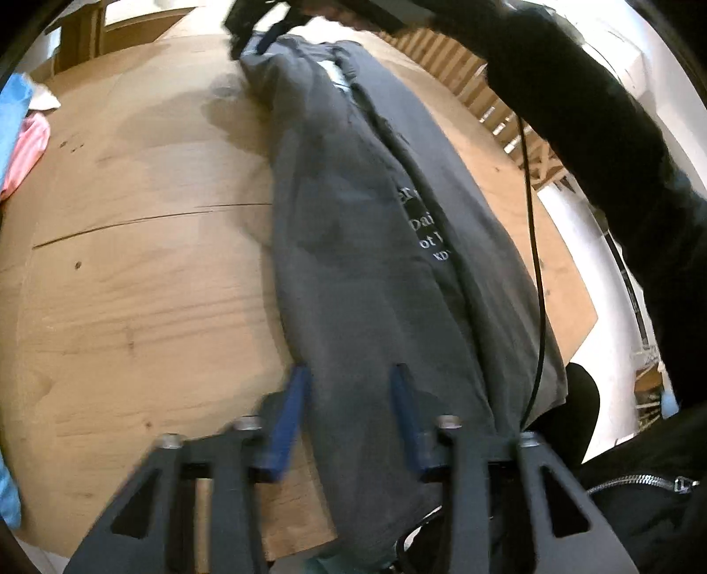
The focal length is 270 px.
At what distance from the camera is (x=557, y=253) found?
1.154 feet

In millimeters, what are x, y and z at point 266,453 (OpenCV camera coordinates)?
(-24, 44, 66)

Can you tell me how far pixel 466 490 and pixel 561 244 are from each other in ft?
1.666

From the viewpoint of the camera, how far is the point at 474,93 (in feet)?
1.581

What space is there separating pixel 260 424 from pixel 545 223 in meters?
0.514

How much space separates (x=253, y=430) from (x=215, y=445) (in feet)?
0.045

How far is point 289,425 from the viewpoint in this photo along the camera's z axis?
81 mm

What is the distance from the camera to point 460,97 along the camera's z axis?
51.9 centimetres

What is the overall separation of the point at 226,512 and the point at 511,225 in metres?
0.397

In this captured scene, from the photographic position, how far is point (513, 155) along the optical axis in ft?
1.503

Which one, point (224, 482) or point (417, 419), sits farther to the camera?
point (417, 419)

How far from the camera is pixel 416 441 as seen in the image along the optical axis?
2.91 inches

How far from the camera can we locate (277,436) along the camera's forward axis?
0.073 meters

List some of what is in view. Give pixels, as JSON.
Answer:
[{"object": "wooden worktop", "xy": [146, 274]}]

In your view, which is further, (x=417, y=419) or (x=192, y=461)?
(x=417, y=419)

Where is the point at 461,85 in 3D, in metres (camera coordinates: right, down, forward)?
(0.292, -0.561, 0.502)

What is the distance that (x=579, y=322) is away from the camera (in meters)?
0.300
